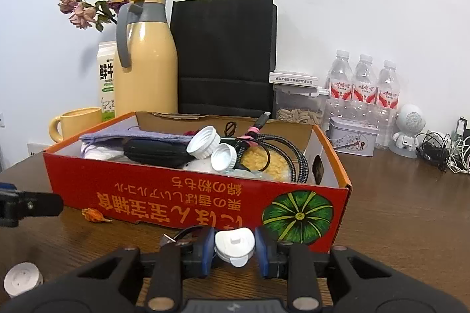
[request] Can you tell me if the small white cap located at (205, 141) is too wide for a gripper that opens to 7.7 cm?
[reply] no
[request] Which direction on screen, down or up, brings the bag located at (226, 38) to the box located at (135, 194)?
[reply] down
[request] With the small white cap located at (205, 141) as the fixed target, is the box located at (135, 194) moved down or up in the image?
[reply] up
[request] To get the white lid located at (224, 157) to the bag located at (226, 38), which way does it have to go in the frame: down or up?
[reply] up
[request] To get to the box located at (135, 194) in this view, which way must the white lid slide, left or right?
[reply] left
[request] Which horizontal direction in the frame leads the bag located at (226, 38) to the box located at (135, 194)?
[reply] left
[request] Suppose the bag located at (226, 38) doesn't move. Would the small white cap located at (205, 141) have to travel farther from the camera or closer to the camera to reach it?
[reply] farther
